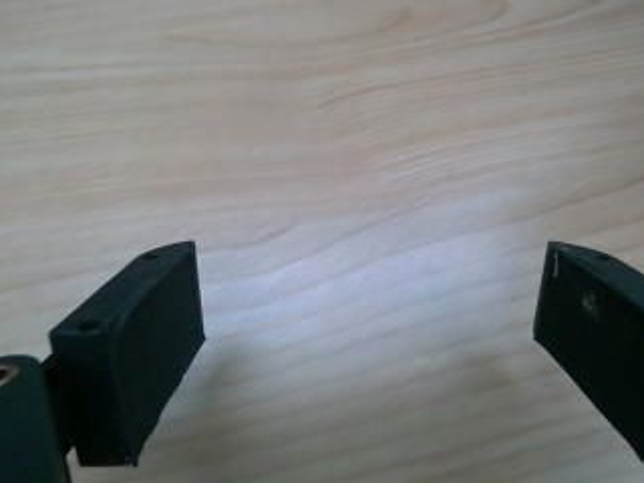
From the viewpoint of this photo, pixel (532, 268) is 0.126 metres away.
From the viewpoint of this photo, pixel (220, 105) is 0.155 metres away.
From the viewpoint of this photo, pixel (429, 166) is 0.143 metres away.
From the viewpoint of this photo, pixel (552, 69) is 0.167 metres away.
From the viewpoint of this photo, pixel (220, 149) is 0.145 metres away.
